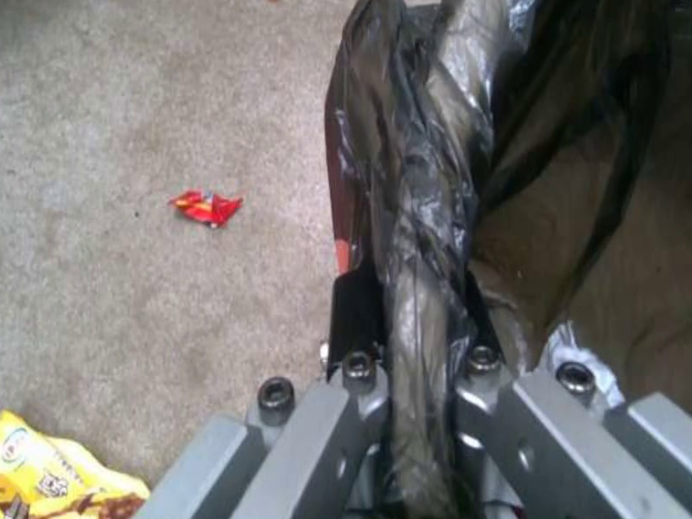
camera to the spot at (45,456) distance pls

About 36.7 cm

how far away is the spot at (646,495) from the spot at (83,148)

About 61.0 cm

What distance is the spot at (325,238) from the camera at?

About 54.2 cm

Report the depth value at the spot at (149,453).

About 39.3 cm

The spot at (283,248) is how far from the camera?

About 52.3 cm

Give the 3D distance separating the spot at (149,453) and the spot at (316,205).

About 28.6 cm

